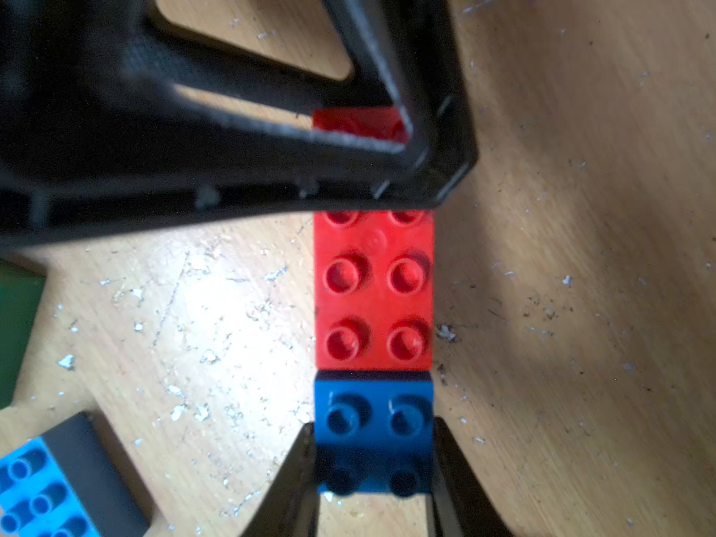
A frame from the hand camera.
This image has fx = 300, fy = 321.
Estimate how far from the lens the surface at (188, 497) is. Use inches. 5.8 in.
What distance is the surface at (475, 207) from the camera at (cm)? 13.1 cm.
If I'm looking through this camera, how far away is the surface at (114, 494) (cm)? 14.3 cm.
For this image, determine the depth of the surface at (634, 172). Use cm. 12.7 cm.
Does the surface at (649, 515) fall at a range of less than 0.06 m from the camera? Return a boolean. False
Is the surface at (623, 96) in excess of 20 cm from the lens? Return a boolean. False
